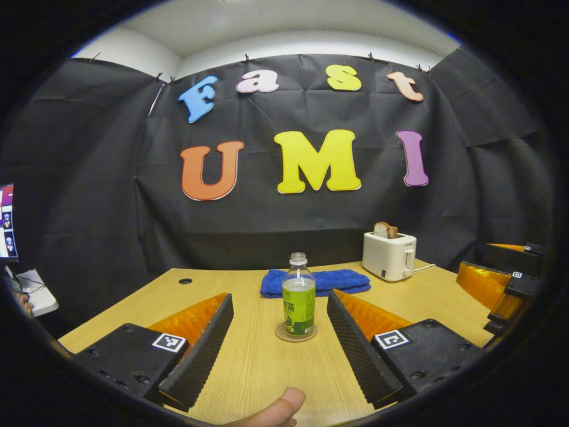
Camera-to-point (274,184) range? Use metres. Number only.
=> 0.69
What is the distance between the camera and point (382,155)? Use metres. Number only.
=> 0.69
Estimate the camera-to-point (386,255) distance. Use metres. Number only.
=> 0.51
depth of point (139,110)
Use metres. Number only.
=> 0.64
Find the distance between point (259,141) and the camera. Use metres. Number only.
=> 0.69
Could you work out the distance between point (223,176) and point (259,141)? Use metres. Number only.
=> 0.21
